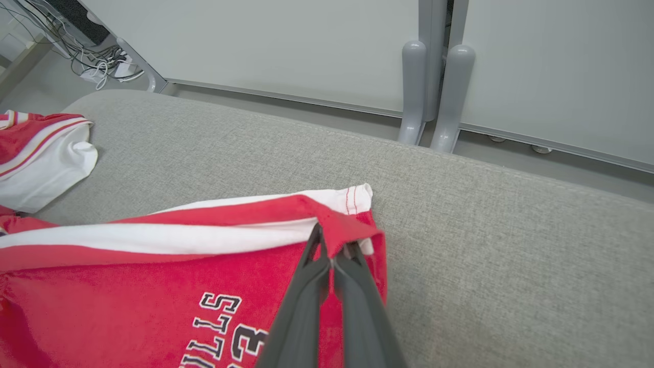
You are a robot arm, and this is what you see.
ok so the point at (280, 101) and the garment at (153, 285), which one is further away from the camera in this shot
I'd go with the point at (280, 101).

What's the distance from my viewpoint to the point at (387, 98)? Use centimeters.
Around 48cm.

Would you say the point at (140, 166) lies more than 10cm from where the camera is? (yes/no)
Yes

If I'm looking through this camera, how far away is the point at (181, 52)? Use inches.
26in from the camera.

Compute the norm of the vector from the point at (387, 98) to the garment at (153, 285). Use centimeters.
About 47cm apart.

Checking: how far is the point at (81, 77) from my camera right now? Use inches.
It's 54in away.

